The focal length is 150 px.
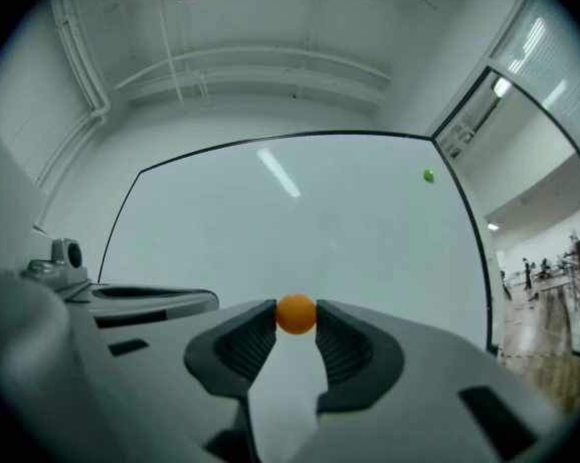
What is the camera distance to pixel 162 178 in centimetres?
45.0

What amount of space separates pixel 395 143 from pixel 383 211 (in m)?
0.240

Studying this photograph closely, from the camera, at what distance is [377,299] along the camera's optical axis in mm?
213

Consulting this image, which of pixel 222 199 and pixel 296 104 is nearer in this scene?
pixel 222 199

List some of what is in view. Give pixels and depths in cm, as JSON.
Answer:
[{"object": "whiteboard", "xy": [275, 231], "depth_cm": 29.1}, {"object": "orange magnet", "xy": [297, 311], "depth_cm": 10.9}]

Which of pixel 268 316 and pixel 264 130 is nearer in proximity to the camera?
pixel 268 316

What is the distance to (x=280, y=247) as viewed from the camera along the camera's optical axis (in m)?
0.277

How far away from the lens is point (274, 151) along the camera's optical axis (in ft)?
1.246

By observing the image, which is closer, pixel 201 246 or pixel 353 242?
pixel 353 242

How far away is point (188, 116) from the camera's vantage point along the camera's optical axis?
1261 millimetres

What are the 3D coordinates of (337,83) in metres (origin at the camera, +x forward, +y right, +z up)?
(1.241, 0.524, 1.690)

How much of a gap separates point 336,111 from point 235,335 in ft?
7.246

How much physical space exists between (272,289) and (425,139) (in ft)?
1.925

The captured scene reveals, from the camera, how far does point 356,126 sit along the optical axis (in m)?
1.446

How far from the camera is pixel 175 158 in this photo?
0.477m

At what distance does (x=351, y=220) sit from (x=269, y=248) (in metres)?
0.162

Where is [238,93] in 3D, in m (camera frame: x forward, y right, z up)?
(1.473, -0.686, 1.756)

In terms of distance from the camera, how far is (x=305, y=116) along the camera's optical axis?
140.6 centimetres
